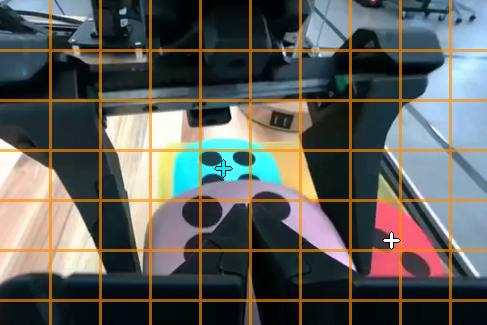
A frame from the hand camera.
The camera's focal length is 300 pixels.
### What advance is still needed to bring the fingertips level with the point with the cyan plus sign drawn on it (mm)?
Close to 102 mm.

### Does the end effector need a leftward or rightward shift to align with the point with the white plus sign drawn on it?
For the point with the white plus sign drawn on it, it's right.

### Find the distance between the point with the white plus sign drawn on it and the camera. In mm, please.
Close to 180 mm.

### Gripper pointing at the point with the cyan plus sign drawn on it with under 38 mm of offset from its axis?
yes

